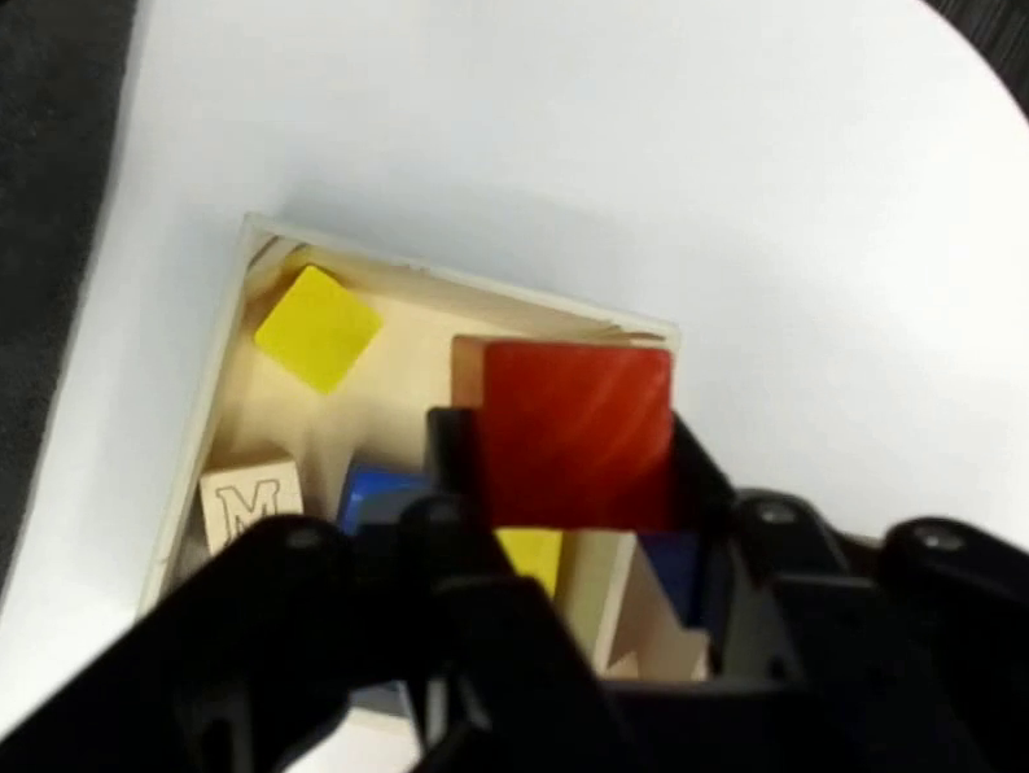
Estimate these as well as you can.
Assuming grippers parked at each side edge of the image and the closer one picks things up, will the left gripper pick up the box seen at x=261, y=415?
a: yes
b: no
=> a
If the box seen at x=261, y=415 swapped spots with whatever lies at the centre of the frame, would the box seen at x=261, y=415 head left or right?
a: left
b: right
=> b
